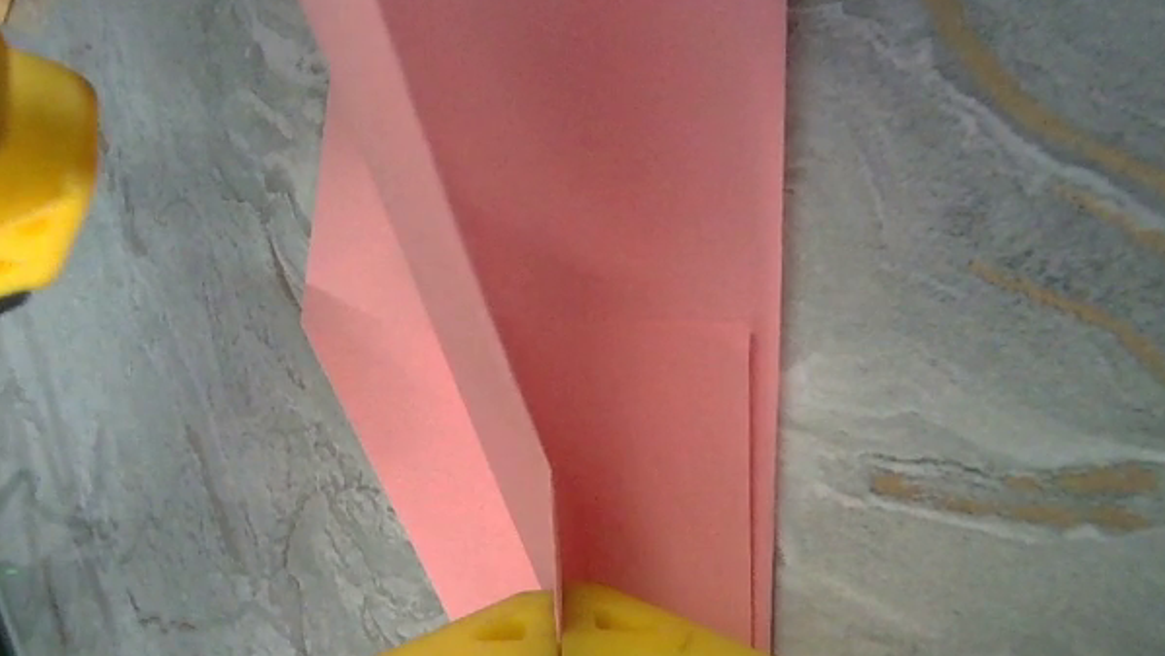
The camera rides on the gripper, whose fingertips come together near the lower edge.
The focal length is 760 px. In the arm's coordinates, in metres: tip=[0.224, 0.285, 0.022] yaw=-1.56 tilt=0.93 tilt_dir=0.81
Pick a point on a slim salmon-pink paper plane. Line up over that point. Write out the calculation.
Slim salmon-pink paper plane: at (545, 267)
Where the gripper would land: (596, 616)
Offset right in the picture: about -0.003 m
Offset up in the picture: about 0.045 m
Picture right, in the arm's axes = (cos(yaw), sin(yaw)) = (cos(-1.56), sin(-1.56)) = (0.011, -1.000)
Picture up, in the arm's axes = (-sin(yaw), cos(yaw)) = (1.000, 0.011)
Move = offset right * picture right + offset up * picture up = -0.003 * (0.011, -1.000) + 0.045 * (1.000, 0.011) = (0.045, 0.003) m
Target = tip + move = (0.224, 0.285) + (0.045, 0.003) = (0.269, 0.288) m
Distance to move = sqrt(0.045^2 + 0.003^2) = 0.045 m
Lined up before moving (within 0.02 m)? 0.045 >= 0.02, so no
